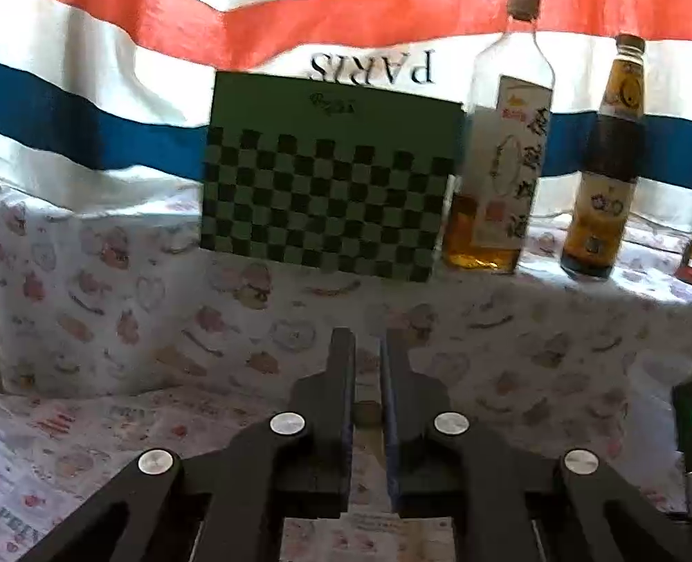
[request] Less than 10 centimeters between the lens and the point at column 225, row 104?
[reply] No
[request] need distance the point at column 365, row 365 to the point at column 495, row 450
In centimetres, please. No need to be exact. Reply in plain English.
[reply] 26 centimeters
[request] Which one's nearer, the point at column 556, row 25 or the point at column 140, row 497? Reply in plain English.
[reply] The point at column 140, row 497 is closer.
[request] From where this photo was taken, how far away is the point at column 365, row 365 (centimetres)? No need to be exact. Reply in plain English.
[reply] The camera is 33 centimeters from the point at column 365, row 365.
